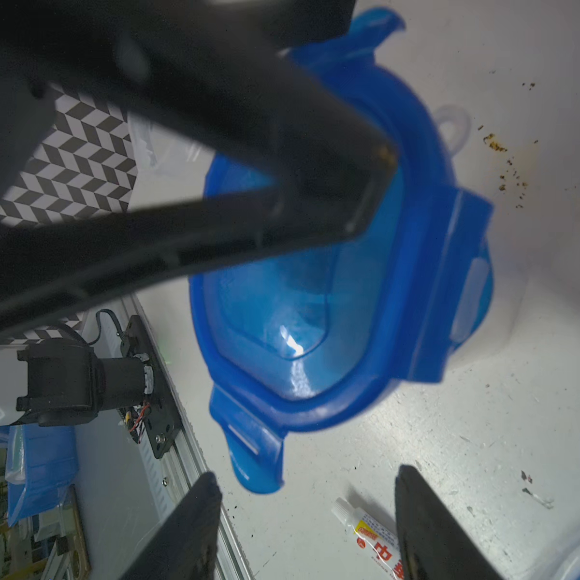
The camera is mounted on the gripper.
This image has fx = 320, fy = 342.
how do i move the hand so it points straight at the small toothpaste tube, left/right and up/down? 0.055 m to the right; 0.131 m down.
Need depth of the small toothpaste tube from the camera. 0.206 m.
